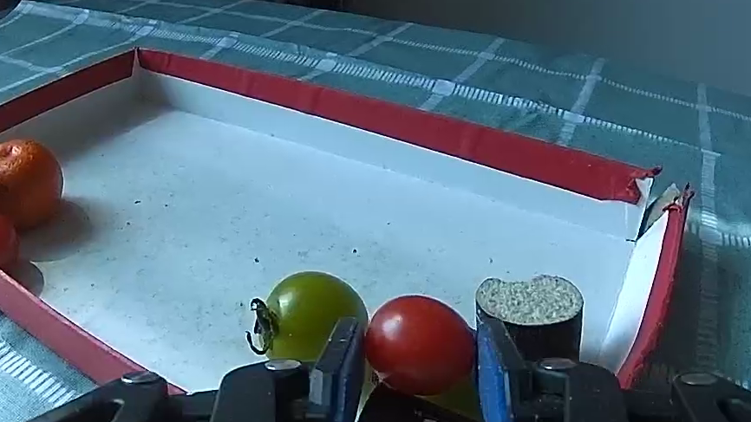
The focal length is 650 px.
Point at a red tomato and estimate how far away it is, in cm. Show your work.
Pixel: (419, 345)
Edges: (419, 295), (419, 395)
Apparent size = 395 - 295 = 100 px
Physical size ≈ 2.5 cm
Depth = focal length * physical size / apparent size = 650 * 2.5 / 100 = 16.2 cm
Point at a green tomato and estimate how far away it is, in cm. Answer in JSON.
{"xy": [312, 314], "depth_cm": 19.0}
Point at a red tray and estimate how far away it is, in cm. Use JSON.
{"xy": [393, 124], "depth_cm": 32.0}
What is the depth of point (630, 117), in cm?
42.8
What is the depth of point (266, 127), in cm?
34.8
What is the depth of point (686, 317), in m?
0.242
